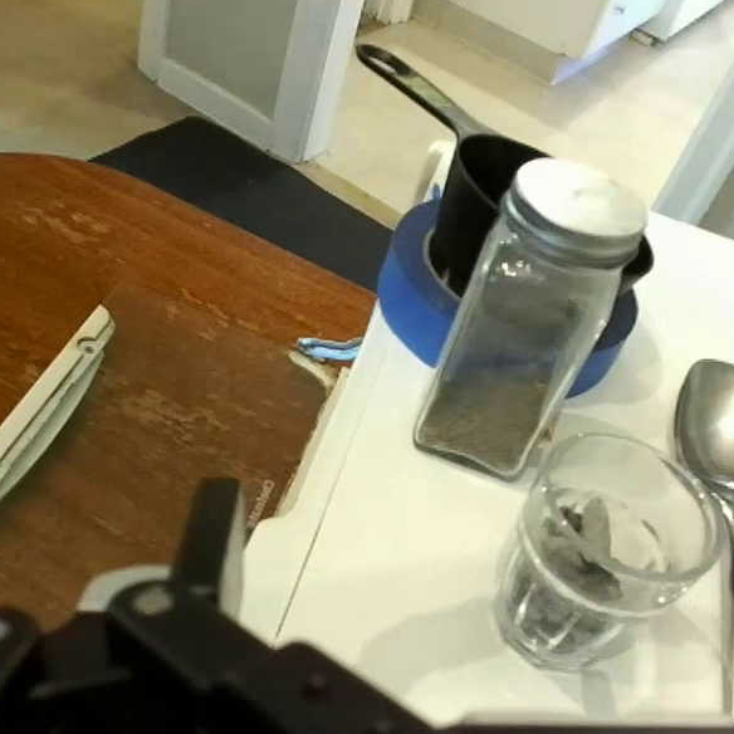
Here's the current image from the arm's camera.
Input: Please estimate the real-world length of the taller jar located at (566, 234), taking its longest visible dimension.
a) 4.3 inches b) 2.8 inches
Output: a)
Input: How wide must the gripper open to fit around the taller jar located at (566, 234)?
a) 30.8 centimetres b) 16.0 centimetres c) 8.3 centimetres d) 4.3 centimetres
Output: d)
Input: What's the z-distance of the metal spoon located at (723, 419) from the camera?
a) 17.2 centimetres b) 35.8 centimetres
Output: b)
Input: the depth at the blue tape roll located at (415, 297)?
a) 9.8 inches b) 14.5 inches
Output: b)
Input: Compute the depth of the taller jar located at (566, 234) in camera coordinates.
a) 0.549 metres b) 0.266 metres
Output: b)
